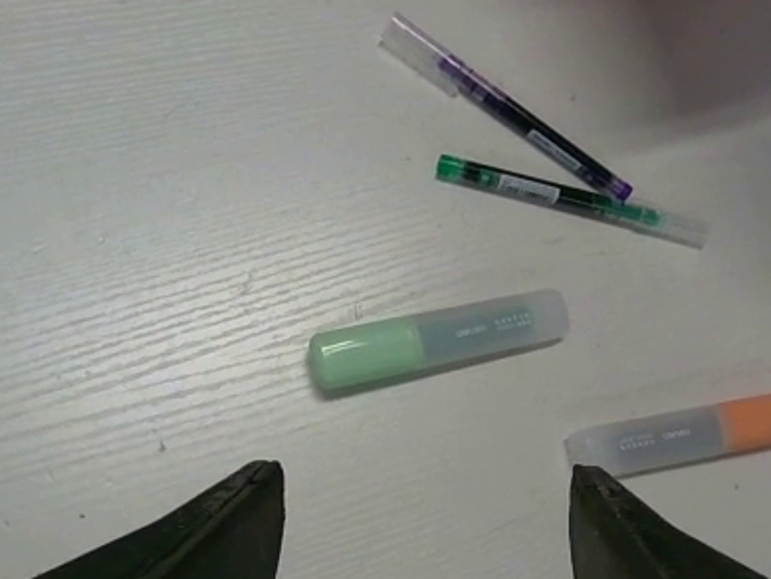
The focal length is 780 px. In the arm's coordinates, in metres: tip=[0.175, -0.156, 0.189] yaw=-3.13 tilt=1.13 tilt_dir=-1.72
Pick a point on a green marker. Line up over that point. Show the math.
Green marker: pixel (581, 203)
Where the gripper would land: (303, 525)
Gap right in the picture ≈ 0.125 m
Gap up in the picture ≈ 0.154 m
Picture right, in the arm's axes = (cos(yaw), sin(yaw)) = (cos(-3.13), sin(-3.13)) = (-1.000, -0.012)
Picture up, in the arm's axes = (-sin(yaw), cos(yaw)) = (0.012, -1.000)
Move = gap right · picture right + gap up · picture up = 0.125 · (-1.000, -0.012) + 0.154 · (0.012, -1.000) = (-0.123, -0.155) m
Target = tip + move = (0.175, -0.156) + (-0.123, -0.155) = (0.052, -0.311) m
Distance to move = √((-0.123)² + (-0.155)²) = 0.198 m
Lined up before moving (within 0.02 m)? 0.198 ≥ 0.02, so no
